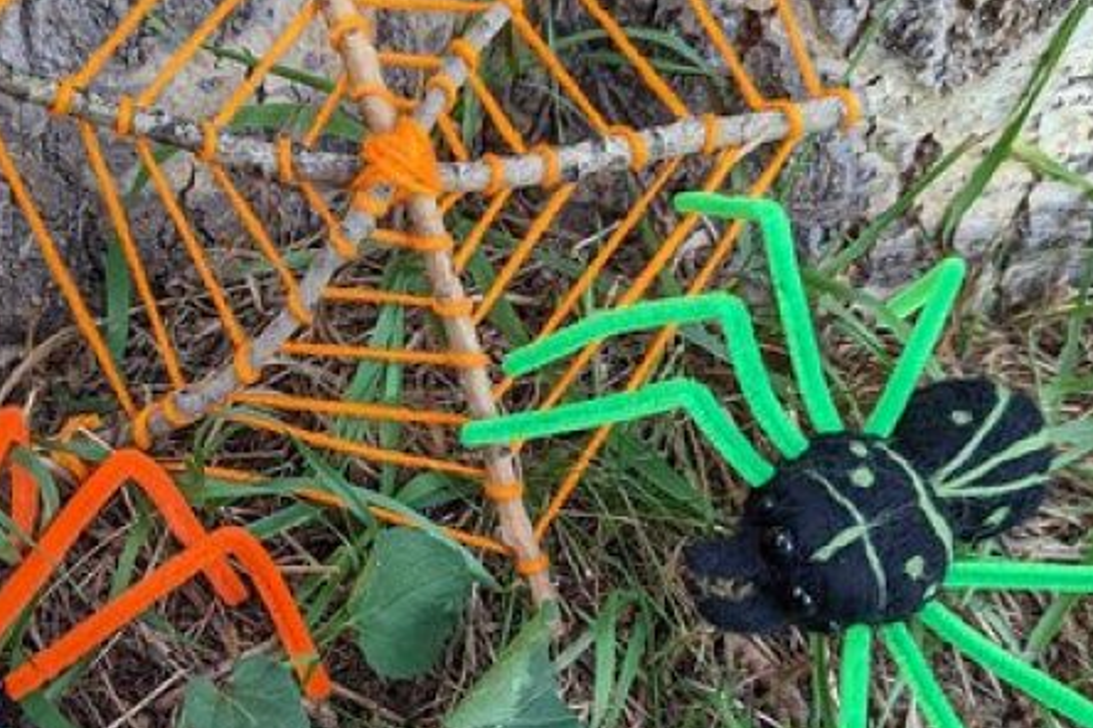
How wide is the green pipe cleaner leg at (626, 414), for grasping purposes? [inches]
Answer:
Best guess: 0.3 inches.
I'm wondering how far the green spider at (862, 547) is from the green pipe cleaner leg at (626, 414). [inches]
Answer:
The distance is about 2.4 inches.
